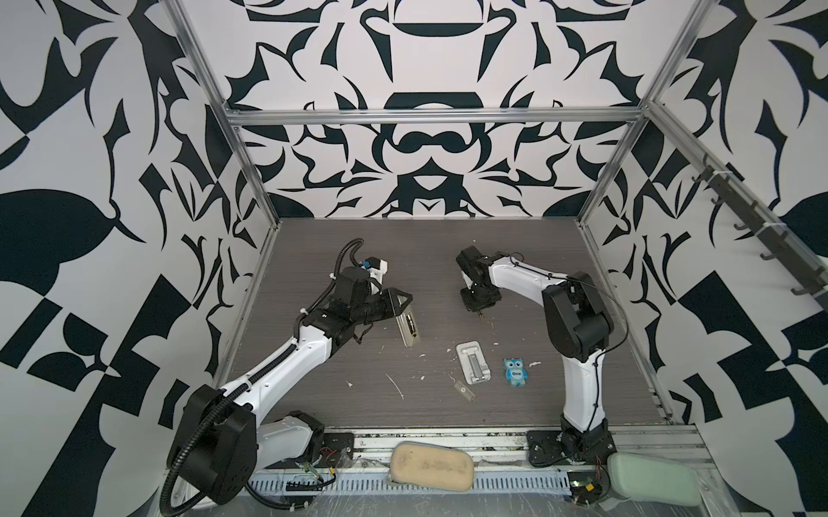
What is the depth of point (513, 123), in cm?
98.8
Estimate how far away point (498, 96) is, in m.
0.932
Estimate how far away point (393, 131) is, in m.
1.007
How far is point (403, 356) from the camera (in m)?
0.900
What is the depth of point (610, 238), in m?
1.128
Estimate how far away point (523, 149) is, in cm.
106.2
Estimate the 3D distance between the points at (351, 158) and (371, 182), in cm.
11.3
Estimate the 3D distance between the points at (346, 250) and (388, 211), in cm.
65.0
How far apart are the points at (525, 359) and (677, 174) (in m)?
0.619
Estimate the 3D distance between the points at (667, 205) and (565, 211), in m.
0.398
